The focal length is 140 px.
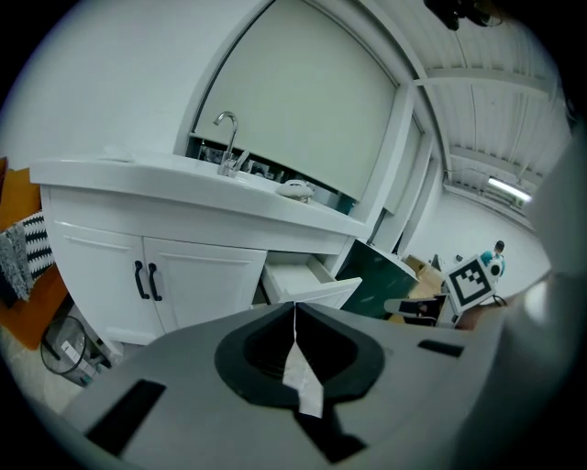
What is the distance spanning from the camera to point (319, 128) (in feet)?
2.94

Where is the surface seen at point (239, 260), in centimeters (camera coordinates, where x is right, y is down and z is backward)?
(-13.8, 6.4, -33.8)

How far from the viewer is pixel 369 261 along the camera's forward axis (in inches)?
31.08

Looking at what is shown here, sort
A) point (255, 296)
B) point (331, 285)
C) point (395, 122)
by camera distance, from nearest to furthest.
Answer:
point (331, 285)
point (255, 296)
point (395, 122)

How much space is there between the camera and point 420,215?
86.47 inches

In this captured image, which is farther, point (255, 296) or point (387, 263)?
point (387, 263)

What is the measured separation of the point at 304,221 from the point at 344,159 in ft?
3.62

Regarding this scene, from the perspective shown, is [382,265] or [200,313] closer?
[200,313]

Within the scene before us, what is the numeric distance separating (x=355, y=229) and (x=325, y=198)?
4.354ft

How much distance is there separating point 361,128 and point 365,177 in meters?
0.49

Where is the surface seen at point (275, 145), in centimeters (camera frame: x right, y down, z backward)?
(-12.2, -60.6, -83.4)

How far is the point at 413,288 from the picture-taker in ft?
2.36

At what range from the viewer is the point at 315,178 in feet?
3.53

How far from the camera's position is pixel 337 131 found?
963 millimetres

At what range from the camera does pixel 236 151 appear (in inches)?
31.42

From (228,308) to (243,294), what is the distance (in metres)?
0.08

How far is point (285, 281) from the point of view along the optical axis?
0.46m
